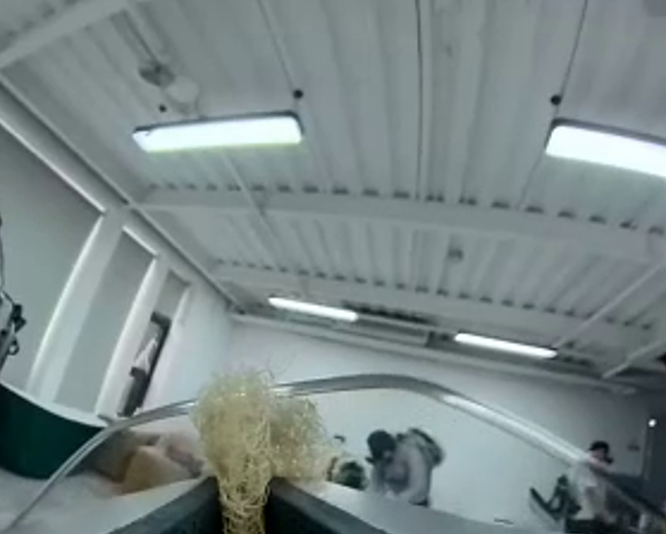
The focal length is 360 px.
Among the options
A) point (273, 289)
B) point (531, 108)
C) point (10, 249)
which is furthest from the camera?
point (273, 289)

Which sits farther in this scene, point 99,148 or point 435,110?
point 99,148

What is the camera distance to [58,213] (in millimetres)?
2712

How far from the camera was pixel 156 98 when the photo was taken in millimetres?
2246

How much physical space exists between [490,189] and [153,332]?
13.142 feet

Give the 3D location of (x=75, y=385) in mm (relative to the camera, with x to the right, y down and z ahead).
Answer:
(-2611, 1213, 2967)

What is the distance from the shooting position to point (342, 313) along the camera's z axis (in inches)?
185.73

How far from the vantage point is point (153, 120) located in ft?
8.02

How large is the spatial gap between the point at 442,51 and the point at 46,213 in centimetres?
323.6

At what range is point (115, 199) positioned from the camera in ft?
11.01

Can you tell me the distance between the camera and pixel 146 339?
13.377 feet

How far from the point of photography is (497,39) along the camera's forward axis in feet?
5.18

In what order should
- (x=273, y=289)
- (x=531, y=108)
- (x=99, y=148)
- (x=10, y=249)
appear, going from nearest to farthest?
1. (x=531, y=108)
2. (x=10, y=249)
3. (x=99, y=148)
4. (x=273, y=289)

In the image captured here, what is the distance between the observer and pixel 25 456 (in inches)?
69.96

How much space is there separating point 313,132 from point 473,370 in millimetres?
3917

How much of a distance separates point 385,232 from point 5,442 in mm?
3611

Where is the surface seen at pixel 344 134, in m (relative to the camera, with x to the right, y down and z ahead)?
(0.096, -0.867, 2.371)

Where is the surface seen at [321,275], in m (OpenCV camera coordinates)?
(-0.143, 0.103, 4.551)

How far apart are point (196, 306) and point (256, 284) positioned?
897mm

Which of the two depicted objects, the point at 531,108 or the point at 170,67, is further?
the point at 531,108

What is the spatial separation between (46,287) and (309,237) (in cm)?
262.6

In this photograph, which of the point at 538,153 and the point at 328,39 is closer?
the point at 328,39

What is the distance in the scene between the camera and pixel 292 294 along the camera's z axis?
4753 mm
